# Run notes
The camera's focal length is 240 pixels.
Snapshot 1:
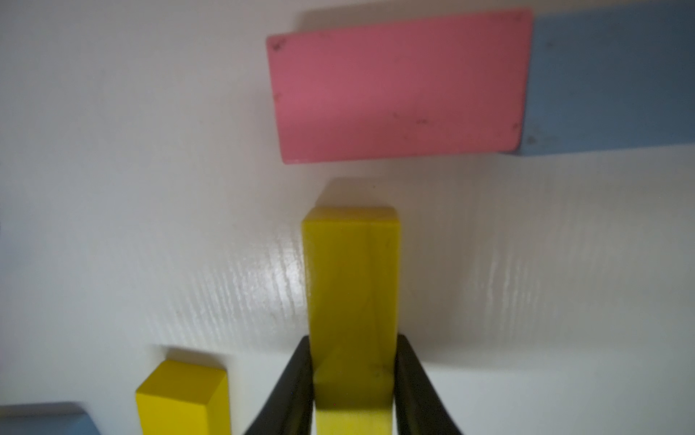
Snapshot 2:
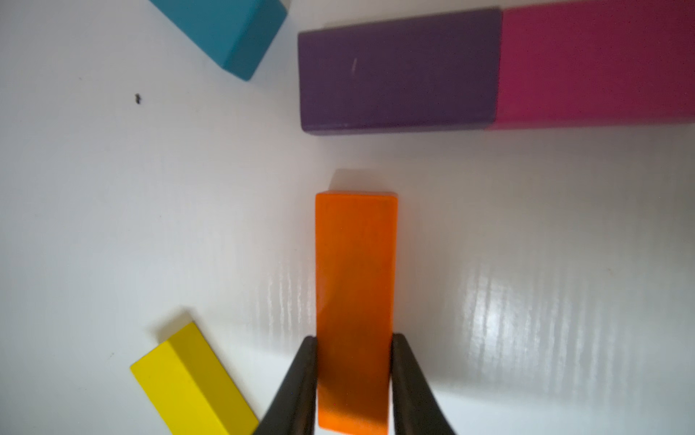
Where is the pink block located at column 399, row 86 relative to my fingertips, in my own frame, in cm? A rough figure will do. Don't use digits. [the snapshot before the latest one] Right one centimetre / up nine centimetres / forward zero centimetres
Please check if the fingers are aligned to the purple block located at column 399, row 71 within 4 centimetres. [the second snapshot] No
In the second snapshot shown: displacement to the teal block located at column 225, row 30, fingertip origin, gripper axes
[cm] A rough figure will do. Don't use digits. Left four centimetres / up ten centimetres / forward four centimetres
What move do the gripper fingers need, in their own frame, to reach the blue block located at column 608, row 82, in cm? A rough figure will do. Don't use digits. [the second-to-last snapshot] Right six centimetres / up nine centimetres / forward zero centimetres
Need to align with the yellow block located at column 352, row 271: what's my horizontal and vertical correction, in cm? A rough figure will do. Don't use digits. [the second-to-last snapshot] Right zero centimetres / up four centimetres
